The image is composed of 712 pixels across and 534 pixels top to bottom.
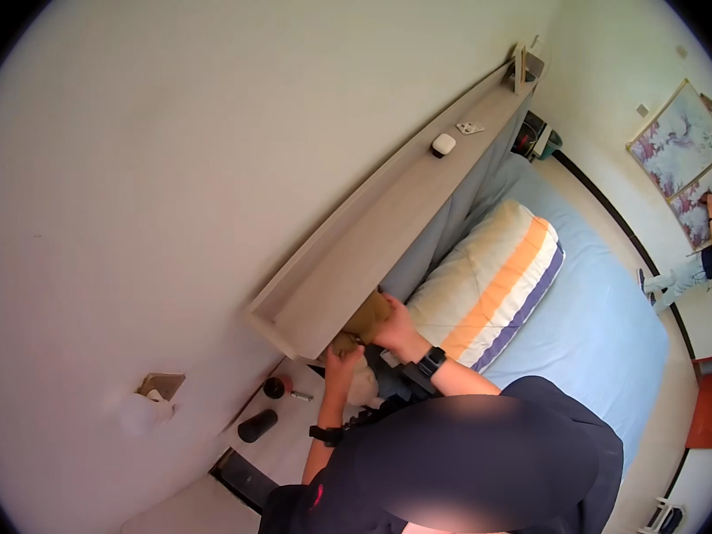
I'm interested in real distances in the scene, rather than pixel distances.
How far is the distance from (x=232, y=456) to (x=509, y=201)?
6.006 ft

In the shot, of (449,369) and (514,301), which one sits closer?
(449,369)

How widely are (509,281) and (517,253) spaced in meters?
0.10

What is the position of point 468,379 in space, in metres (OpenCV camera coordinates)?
(0.193, 0.188, 0.410)

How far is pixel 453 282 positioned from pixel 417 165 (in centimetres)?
39.9

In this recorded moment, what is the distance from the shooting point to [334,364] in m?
0.47

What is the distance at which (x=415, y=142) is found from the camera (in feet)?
1.92

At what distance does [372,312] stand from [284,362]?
0.58 metres

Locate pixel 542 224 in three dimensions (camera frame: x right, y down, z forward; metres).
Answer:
(0.722, -0.180, 0.875)

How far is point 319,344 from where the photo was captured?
0.47 m

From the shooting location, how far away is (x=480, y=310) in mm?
790

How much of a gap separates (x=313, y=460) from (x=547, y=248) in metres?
1.01

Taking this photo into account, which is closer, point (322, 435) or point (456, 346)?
point (322, 435)

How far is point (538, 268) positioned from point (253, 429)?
42.27 inches

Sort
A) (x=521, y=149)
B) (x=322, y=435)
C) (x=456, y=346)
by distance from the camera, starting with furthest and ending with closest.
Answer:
(x=521, y=149) > (x=456, y=346) > (x=322, y=435)

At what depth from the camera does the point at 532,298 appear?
2.773 ft

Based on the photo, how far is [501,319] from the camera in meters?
0.81

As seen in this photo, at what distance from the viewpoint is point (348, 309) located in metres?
0.49

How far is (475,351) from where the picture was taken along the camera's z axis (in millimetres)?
773

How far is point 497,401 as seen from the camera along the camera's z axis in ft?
1.08

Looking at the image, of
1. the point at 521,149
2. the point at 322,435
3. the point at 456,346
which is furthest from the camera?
the point at 521,149

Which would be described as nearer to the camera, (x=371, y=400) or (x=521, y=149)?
(x=371, y=400)

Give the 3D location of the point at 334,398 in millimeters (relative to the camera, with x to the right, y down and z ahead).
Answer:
(-37, 230, 439)
